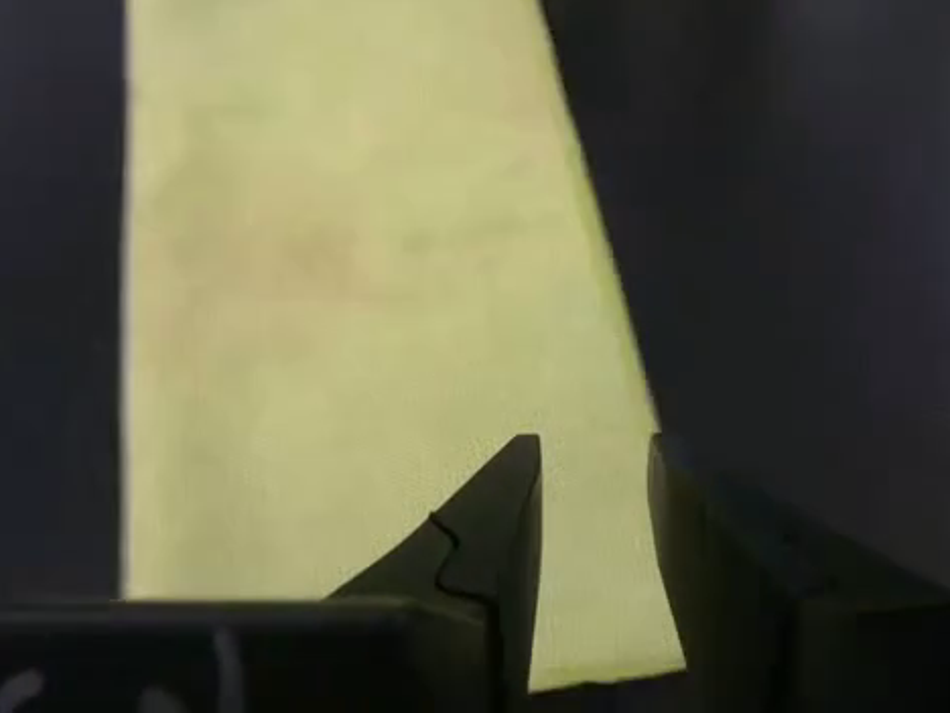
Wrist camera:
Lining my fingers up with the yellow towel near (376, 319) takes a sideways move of 62 mm to the left.
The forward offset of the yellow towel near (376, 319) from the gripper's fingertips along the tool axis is 105 mm.
